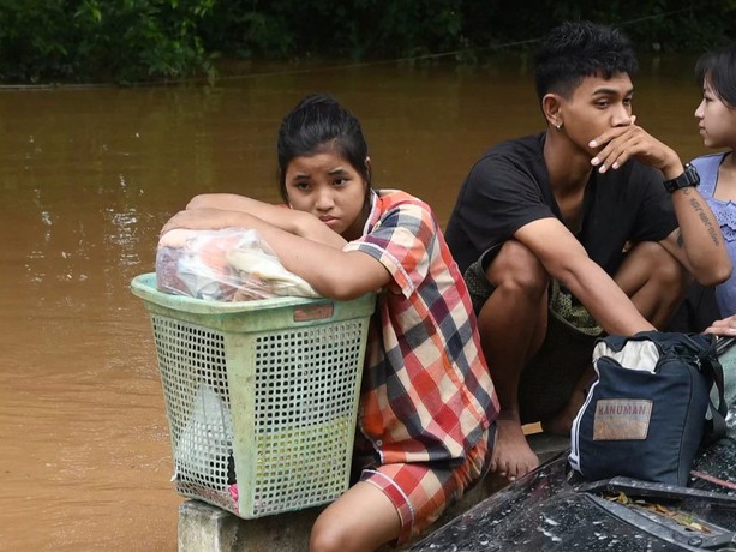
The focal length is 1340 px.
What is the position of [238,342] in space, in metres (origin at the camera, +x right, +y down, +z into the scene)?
(-0.29, 0.15, 3.01)

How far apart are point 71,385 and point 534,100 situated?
8183 millimetres

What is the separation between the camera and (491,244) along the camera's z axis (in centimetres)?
379

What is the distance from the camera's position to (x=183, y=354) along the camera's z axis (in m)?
3.17

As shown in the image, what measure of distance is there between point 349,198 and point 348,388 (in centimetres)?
50

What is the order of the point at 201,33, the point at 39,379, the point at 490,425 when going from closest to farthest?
the point at 490,425 < the point at 39,379 < the point at 201,33

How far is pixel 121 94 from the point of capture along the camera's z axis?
13.0 m

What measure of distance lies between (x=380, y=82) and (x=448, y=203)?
5.84 meters

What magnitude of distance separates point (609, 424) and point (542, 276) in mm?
791

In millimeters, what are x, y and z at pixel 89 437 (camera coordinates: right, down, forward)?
(-1040, 603, 5001)

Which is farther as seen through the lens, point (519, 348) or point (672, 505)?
point (519, 348)

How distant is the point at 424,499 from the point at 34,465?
201 cm

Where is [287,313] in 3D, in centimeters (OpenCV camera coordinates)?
(-18, 9, 304)

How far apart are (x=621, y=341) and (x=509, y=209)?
0.73 metres

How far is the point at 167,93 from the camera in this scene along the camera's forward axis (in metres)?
13.2

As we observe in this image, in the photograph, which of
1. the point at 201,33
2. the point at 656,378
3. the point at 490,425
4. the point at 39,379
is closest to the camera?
the point at 656,378

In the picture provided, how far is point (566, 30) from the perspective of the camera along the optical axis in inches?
156

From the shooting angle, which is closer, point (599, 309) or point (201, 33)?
point (599, 309)

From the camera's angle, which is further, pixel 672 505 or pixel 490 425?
pixel 490 425

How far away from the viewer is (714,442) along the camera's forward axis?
9.53 feet

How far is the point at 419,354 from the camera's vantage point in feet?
10.9

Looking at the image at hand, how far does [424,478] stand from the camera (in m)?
3.30

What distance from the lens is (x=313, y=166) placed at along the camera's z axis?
3.37 meters
